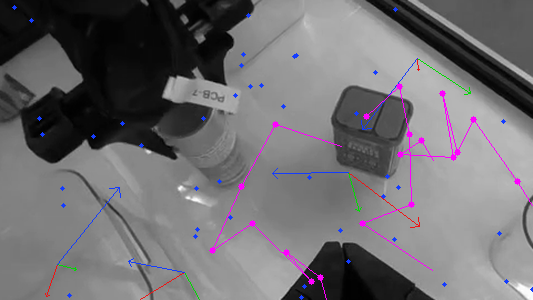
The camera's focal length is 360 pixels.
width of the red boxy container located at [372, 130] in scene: 65 mm
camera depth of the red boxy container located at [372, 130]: 313 mm
